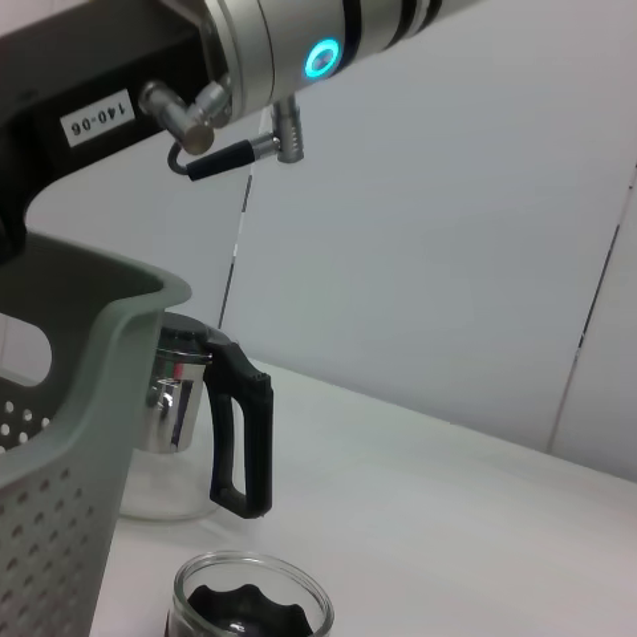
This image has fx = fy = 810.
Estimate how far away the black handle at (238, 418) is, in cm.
50.0
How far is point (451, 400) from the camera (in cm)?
86.6
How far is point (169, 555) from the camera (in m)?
0.480
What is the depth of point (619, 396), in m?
0.809
